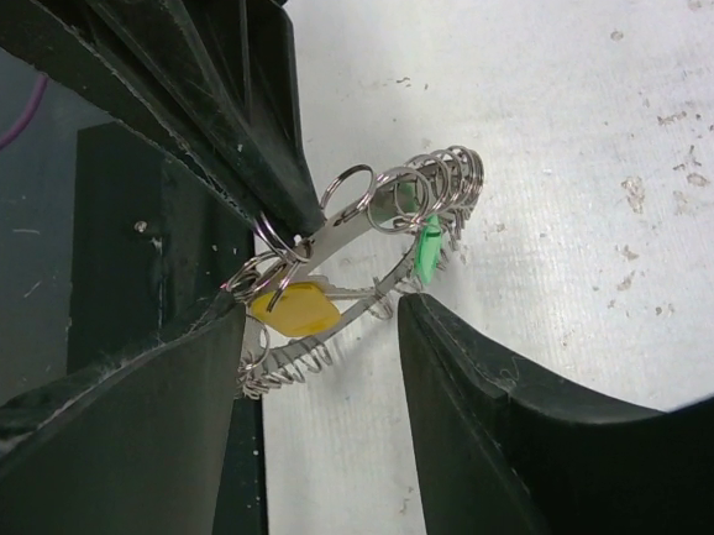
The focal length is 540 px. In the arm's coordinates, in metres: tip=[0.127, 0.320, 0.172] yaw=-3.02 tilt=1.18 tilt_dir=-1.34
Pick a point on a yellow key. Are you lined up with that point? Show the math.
Yellow key: at (304, 313)
Going straight down, the gripper lands at: (337, 315)
Offset right in the image ≈ -0.010 m
Offset up in the image ≈ 0.000 m
Image right, in the arm's axes = (cos(yaw), sin(yaw)) = (cos(-3.02), sin(-3.02)) = (-0.993, -0.121)
Image up, in the arm's axes = (-sin(yaw), cos(yaw)) = (0.121, -0.993)
Move = offset right × image right + offset up × image up = -0.010 × (-0.993, -0.121) + 0.000 × (0.121, -0.993) = (0.010, 0.001) m
Goal = tip + move = (0.127, 0.320) + (0.010, 0.001) = (0.137, 0.321) m
Length of the move = √(0.010² + 0.001²) = 0.010 m
Lined up (within 0.02 m)? 0.010 < 0.02, so yes
